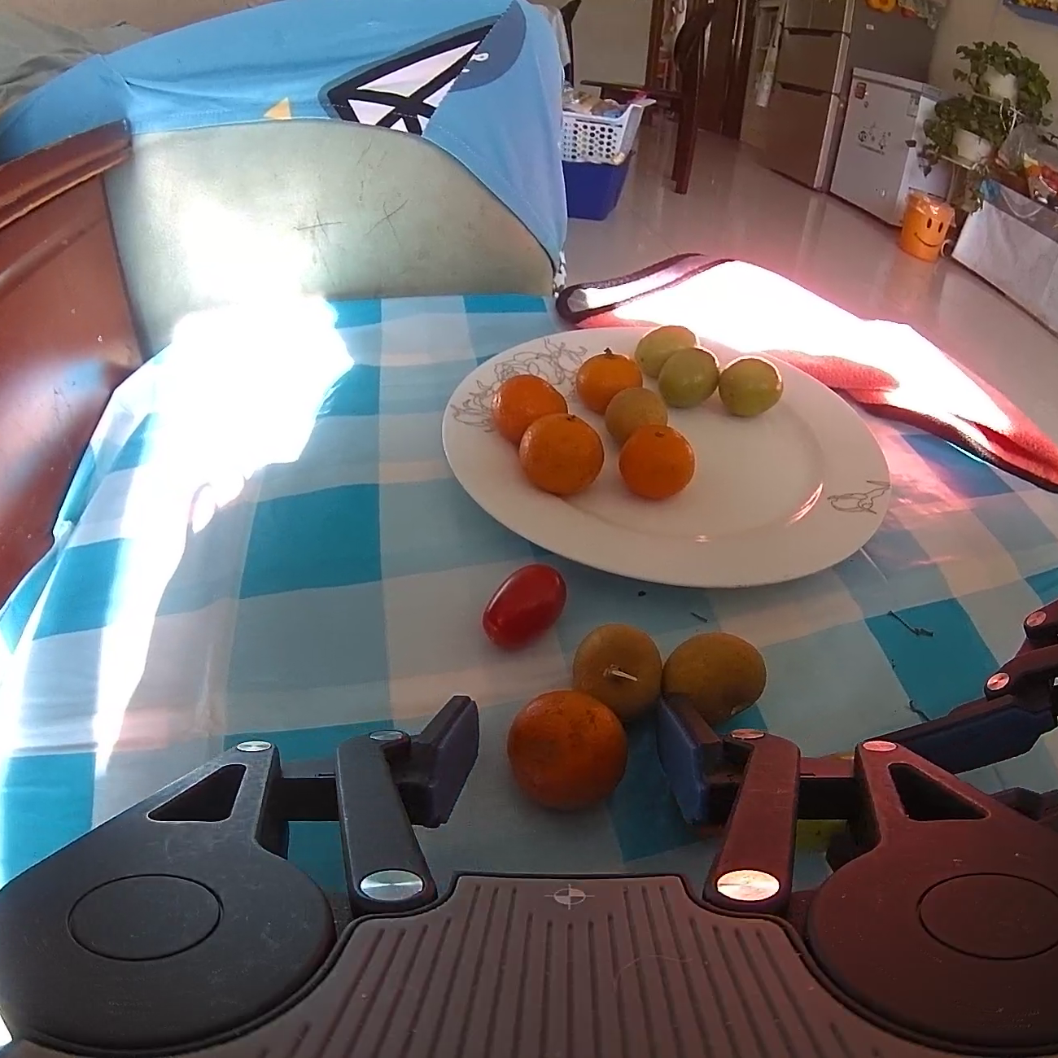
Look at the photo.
1. Passing an item from the spot of the brownish fruit at (x=717, y=670) to the spot of the red cherry tomato at (x=527, y=604), which image direction does it move: left or right?
(A) left
(B) right
A
2. Suppose the brownish fruit at (x=717, y=670) slid a tiny bit left within the picture. Would its on-screen distance from the red cherry tomato at (x=527, y=604) grow?
(A) yes
(B) no
B
